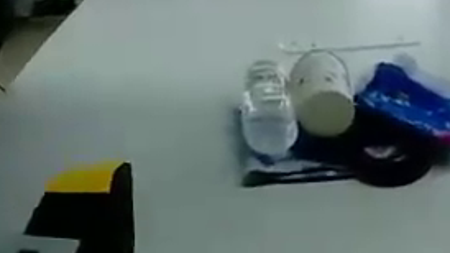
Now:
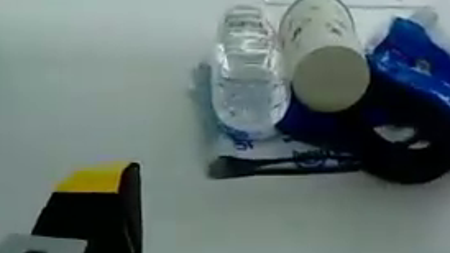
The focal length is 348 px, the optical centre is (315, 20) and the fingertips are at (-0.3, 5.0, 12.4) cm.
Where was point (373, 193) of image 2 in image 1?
[365, 193]
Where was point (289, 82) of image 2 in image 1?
[297, 119]
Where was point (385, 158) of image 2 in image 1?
[373, 169]
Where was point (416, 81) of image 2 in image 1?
[396, 111]
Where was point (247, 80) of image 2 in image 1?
[267, 118]
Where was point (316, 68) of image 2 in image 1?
[314, 108]
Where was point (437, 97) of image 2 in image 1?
[411, 124]
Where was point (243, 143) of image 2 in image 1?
[267, 162]
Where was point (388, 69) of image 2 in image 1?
[374, 103]
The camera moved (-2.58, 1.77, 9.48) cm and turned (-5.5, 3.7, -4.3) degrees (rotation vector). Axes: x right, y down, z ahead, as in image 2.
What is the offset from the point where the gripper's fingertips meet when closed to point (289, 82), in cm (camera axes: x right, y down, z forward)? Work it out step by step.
In image 1: (297, 119)
Lens distortion: small
Without the rotation = (297, 119) rotated by (5.5, -3.7, 4.3) degrees = (269, 82)
Shift in x = 269 − 289 = -20 px
Pixels from centre = 269 − 315 = -46 px
Depth = (focal length × move right − pixels from centre × move ahead) / shift = (348 × (-2.58) − (-46) × 9.48) / (-20) = (-897.84 − (-436.08)) / (-20) = -461.76 / (-20) = 23.1 cm
Right of the camera = (x − centre x) × depth / focal length = (289 − 315) × 23.1 / 348 = -1.7 cm
Down from the camera = (y − centre y) × depth / focal length = (82 − 20) × 23.1 / 348 = 4.1 cm
Offset = (right, down, depth) − fingertips = (-1.7, 4.1, 23.1) − (-0.3, 5.0, 12.4) = (-1.4, -0.9, 10.7) cm
Between the fingers? no
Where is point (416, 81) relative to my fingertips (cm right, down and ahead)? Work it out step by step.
In image 1: (396, 111)
Lens distortion: small
Without the rotation = (396, 111) rotated by (5.5, -3.7, 4.3) degrees = (366, 80)
Shift in x = 366 − 416 = -50 px
Pixels from centre = 366 − 315 = 51 px
Depth = (focal length × move right − pixels from centre × move ahead) / shift = (348 × (-2.58) − 51 × 9.48) / (-50) = (-897.84 − 483.48) / (-50) = -1381.32 / (-50) = 27.6 cm
Right of the camera ≈ 8.4 cm
Down from the camera ≈ 5.0 cm
Offset = (right, down, depth) − fingertips = (8.4, 5.0, 27.6) − (-0.3, 5.0, 12.4) = (8.7, 0.0, 15.2) cm
Between the fingers? no
